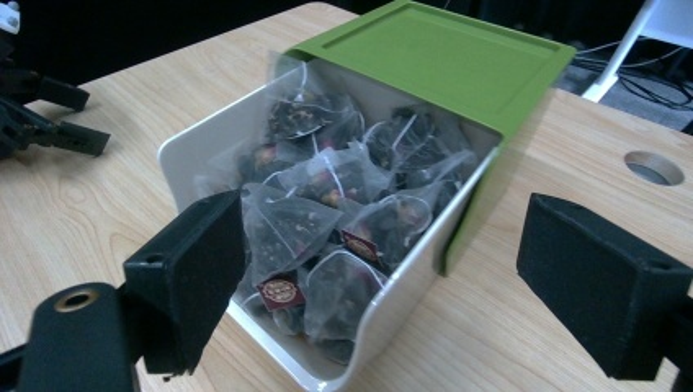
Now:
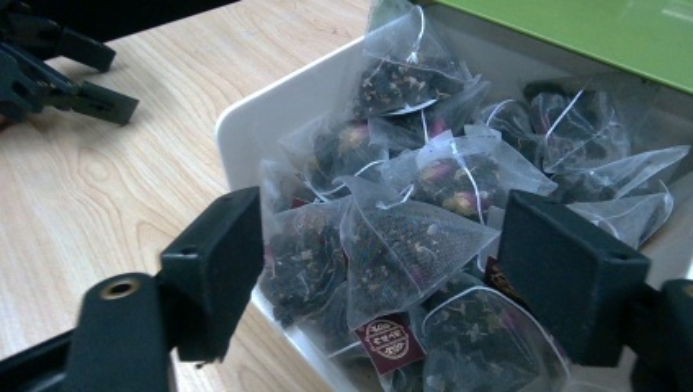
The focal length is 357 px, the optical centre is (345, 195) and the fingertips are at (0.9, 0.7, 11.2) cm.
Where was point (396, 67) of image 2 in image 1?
[290, 105]
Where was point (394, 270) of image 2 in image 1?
[282, 245]
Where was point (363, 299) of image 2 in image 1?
[263, 266]
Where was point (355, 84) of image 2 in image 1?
[265, 117]
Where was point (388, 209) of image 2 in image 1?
[274, 203]
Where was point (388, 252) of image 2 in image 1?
[274, 232]
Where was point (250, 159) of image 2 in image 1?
[188, 175]
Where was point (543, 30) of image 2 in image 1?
[387, 76]
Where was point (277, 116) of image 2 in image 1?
[205, 144]
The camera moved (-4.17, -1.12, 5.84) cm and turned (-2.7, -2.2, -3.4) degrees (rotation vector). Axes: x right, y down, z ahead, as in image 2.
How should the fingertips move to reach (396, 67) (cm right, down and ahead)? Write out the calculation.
In image 1: (290, 105)
Lens distortion: small
Without the rotation = (290, 105) rotated by (2.7, 2.2, 3.4) degrees = (309, 85)
Disparity in x = 309 - 396 = -87 px
Pixels from centre = 309 - 345 = -36 px
Depth = (focal length * move right - pixels from centre * move ahead) / disparity = (357 * (-4.17) - (-36) * 5.84) / (-87) = (-1488.69 - (-210.24)) / (-87) = -1278.45 / (-87) = 14.7 cm
Right of the camera = (x - centre x) * depth / focal length = (396 - 345) * 14.7 / 357 = 2.1 cm
Down from the camera = (y - centre y) * depth / focal length = (67 - 195) * 14.7 / 357 = -5.3 cm
From the fingertips = (right, down, depth) - fingertips = (2.1, -5.3, 14.7) - (0.9, 0.7, 11.2) = (1.2, -6.0, 3.5) cm
Would closing now pinch that exact spot? no
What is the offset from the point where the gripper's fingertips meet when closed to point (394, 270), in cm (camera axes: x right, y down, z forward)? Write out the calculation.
In image 1: (282, 245)
Lens distortion: small
Without the rotation = (282, 245) rotated by (2.7, 2.2, 3.4) degrees = (294, 224)
Disparity in x = 294 - 394 = -100 px
Pixels from centre = 294 - 345 = -51 px
Depth = (focal length * move right - pixels from centre * move ahead) / disparity = (357 * (-4.17) - (-51) * 5.84) / (-100) = (-1488.69 - (-297.84)) / (-100) = -1190.85 / (-100) = 11.9 cm
Right of the camera = (x - centre x) * depth / focal length = (394 - 345) * 11.9 / 357 = 1.6 cm
Down from the camera = (y - centre y) * depth / focal length = (270 - 195) * 11.9 / 357 = 2.5 cm
From the fingertips = (right, down, depth) - fingertips = (1.6, 2.5, 11.9) - (0.9, 0.7, 11.2) = (0.7, 1.8, 0.7) cm
Would closing now pinch that exact spot? no
